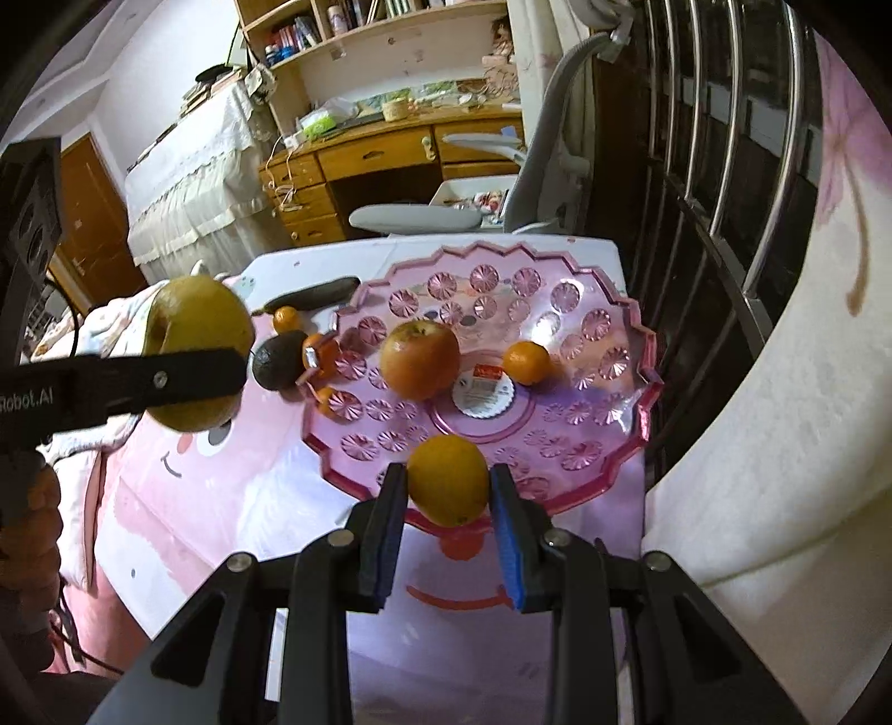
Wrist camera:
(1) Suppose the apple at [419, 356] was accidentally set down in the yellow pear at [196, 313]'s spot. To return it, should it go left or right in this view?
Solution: right
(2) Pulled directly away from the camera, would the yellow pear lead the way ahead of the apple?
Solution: no
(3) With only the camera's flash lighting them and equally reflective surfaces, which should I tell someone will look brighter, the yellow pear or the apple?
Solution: the yellow pear
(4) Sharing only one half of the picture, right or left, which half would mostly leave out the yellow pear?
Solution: right
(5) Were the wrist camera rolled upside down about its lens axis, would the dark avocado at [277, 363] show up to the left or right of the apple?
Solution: right
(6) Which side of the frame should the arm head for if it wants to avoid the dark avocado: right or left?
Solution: right
